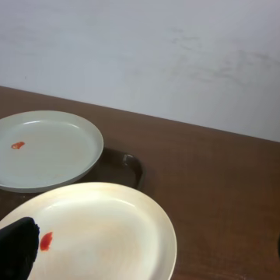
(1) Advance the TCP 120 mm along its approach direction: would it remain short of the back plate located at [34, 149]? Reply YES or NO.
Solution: YES
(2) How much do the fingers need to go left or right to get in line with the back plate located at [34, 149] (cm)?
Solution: left: 19.8 cm
